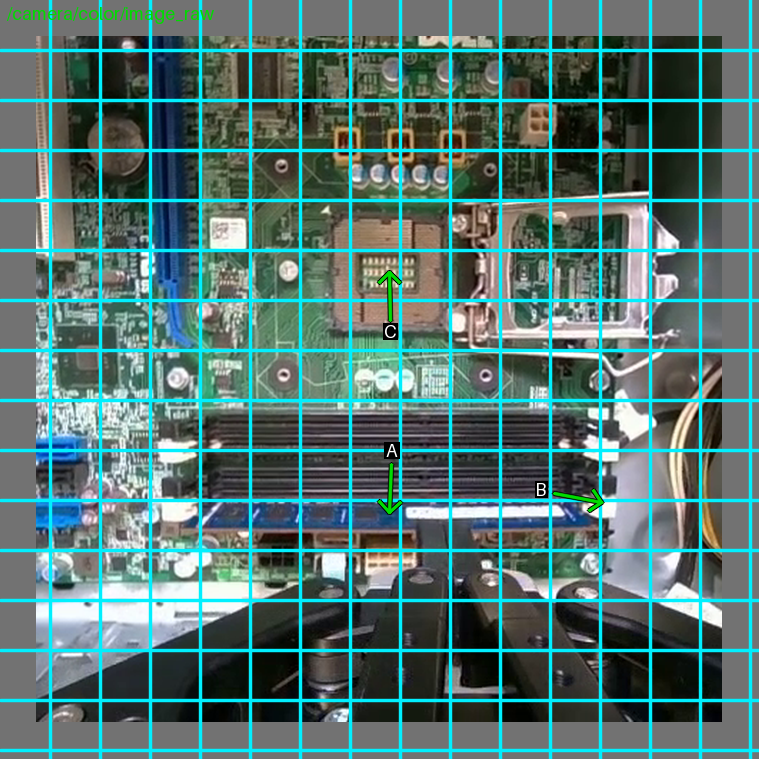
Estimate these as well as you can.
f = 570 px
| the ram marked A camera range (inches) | 8 |
